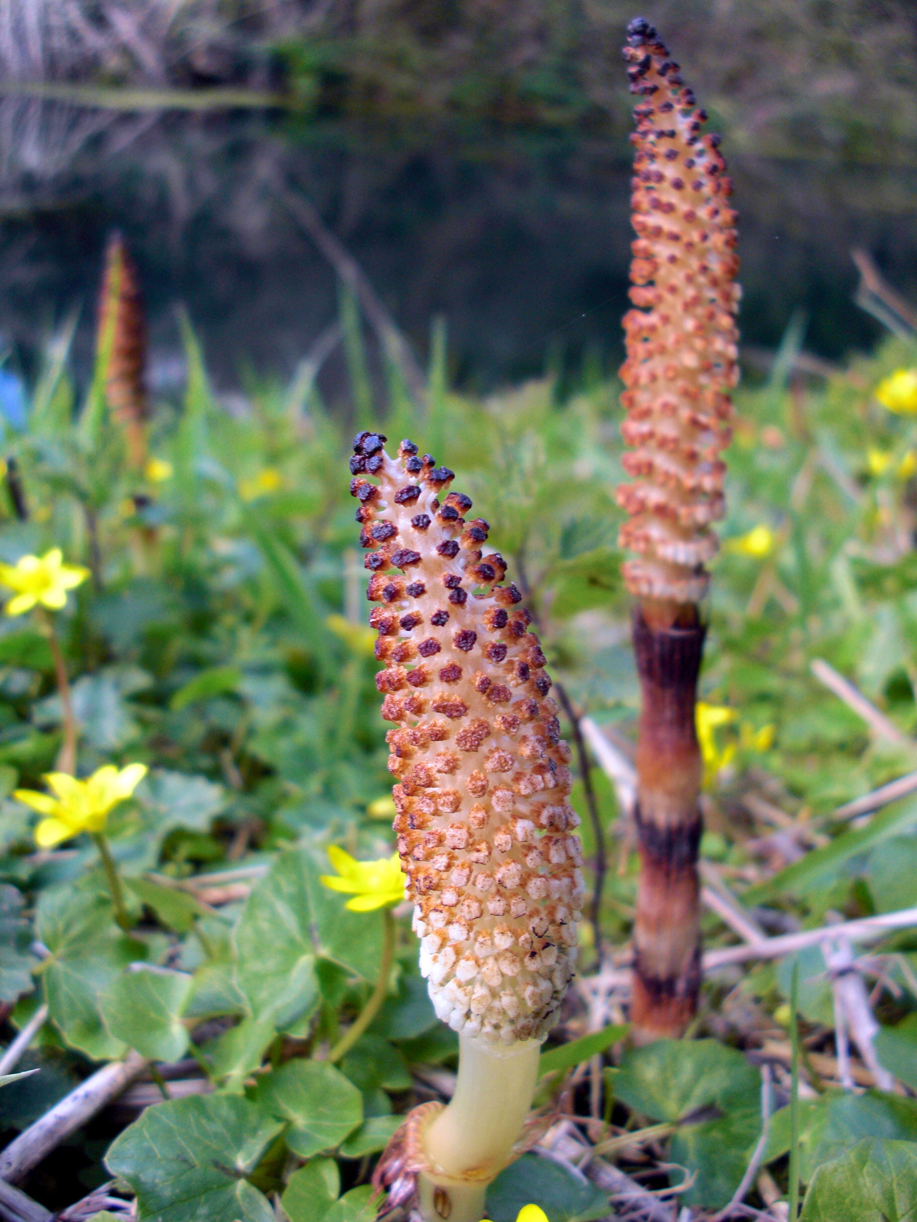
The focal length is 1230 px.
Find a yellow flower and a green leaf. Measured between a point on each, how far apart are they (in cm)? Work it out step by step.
Yellow flower: pixel (79, 801), depth ≈ 22.9 cm
Green leaf: pixel (298, 937), depth ≈ 22.9 cm
Difference across the image ≈ 4.8 cm
Depth difference = 22.9 - 22.9 = 0.0 cm
Distance = sqrt(difference across the image^2 + depth difference^2) = sqrt(4.8^2 + 0.0^2) = 4.8 cm
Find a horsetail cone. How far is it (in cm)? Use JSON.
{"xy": [676, 495], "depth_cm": 21.1}
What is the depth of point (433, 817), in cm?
17.9
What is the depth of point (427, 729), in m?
0.177
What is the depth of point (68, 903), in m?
0.245
